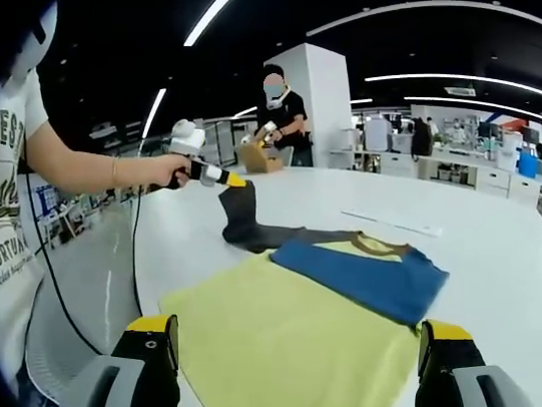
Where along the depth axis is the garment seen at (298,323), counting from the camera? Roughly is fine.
24 cm
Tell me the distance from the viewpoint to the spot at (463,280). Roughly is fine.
23 cm
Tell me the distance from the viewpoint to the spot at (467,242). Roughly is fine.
32 cm
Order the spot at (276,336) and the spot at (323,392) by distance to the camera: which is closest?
the spot at (323,392)
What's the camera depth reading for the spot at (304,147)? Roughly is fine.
173 cm
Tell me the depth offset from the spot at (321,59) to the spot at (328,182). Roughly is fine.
-162 cm
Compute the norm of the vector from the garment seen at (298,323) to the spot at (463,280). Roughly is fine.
29 cm
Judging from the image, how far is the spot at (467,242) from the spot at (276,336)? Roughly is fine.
46 cm
